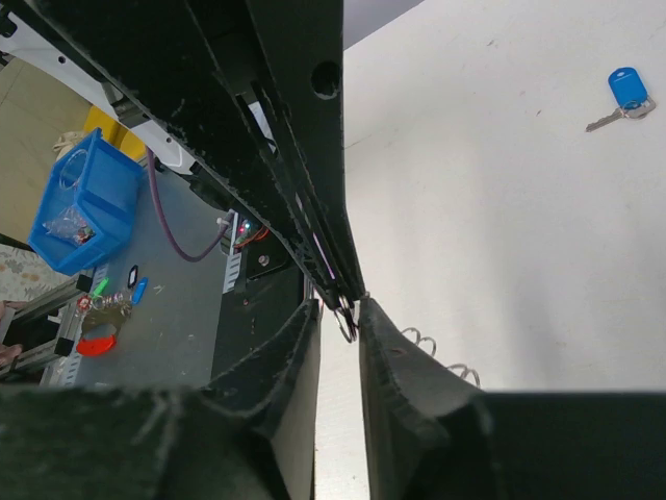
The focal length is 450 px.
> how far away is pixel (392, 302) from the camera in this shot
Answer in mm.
Its depth is about 432 millimetres.
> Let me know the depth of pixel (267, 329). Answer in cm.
Its depth is about 51.5 centimetres.
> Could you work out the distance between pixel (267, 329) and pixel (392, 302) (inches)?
Approximately 6.3 inches.
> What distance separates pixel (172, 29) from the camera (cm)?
Its depth is about 8.3 centimetres.
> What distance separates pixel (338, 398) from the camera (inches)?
I'd say 16.5 inches.
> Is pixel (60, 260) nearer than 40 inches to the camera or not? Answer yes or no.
yes
